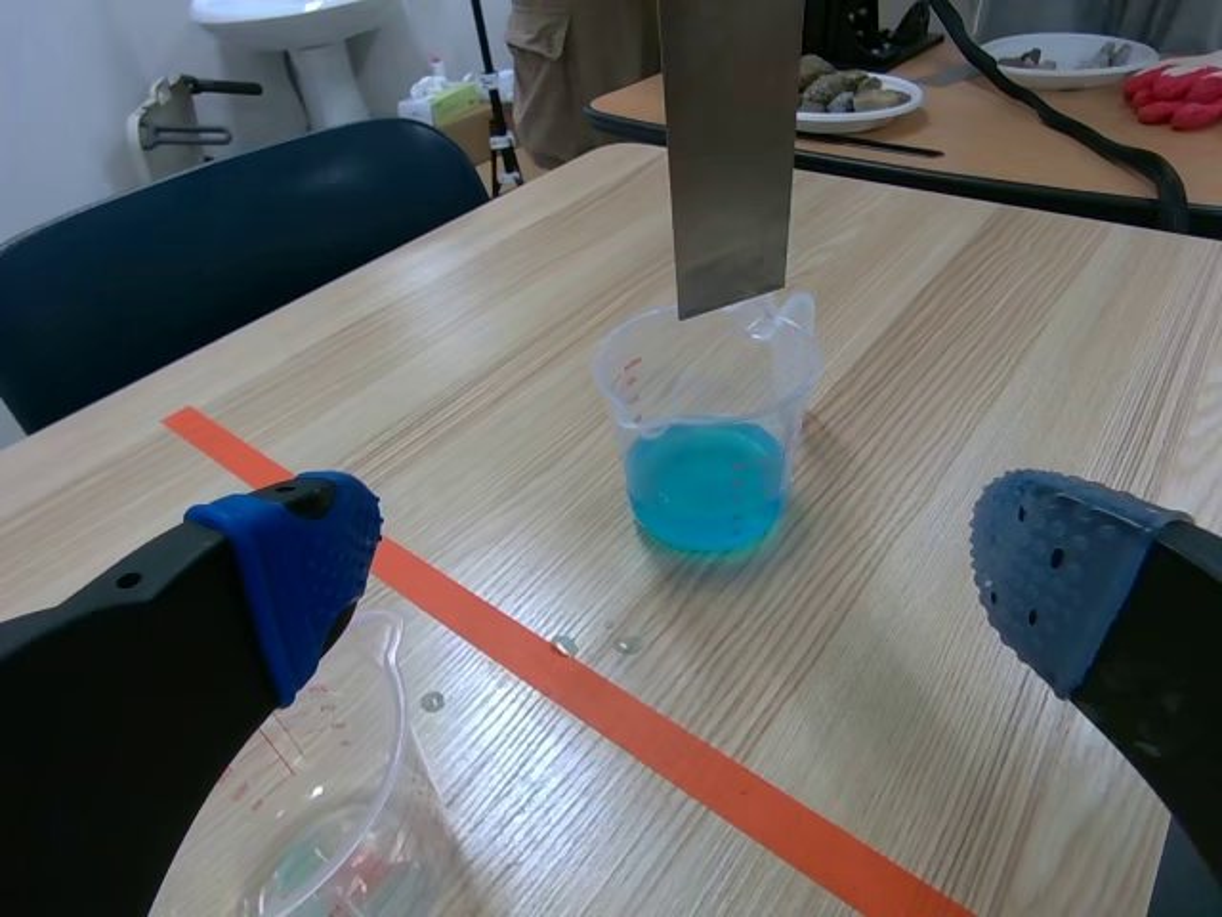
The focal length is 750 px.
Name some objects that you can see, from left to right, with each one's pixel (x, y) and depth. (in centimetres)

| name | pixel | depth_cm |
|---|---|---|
| dark blue chair | [98, 298] | 55.2 |
| clear plastic measuring cup | [333, 809] | 27.2 |
| cardboard box | [470, 130] | 215.2 |
| black tripod | [503, 142] | 199.0 |
| clear plastic measuring cup | [707, 409] | 38.8 |
| metal plate | [730, 67] | 21.6 |
| white plate | [806, 123] | 72.9 |
| orange tape strip | [848, 868] | 24.0 |
| white plate | [1064, 48] | 86.6 |
| red glove | [1186, 94] | 67.8 |

